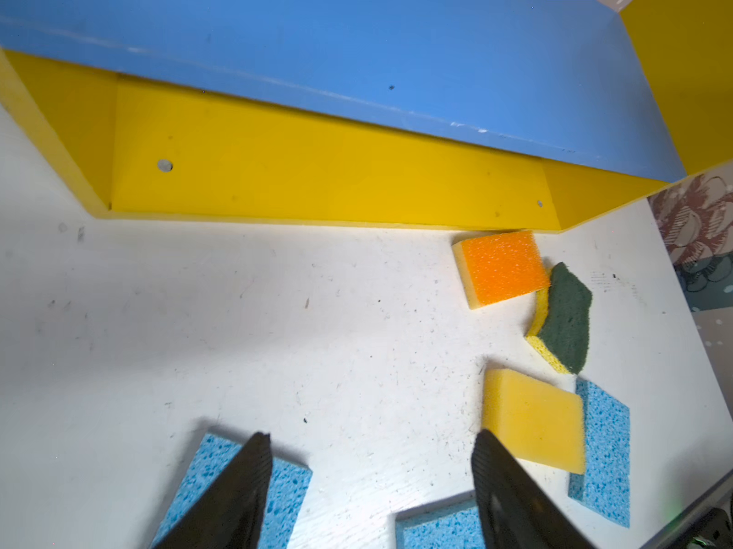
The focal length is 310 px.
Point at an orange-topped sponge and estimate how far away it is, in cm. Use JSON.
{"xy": [501, 267], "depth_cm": 34.2}
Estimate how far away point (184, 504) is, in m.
0.179
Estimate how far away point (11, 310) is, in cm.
18.3
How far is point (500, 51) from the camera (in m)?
0.222
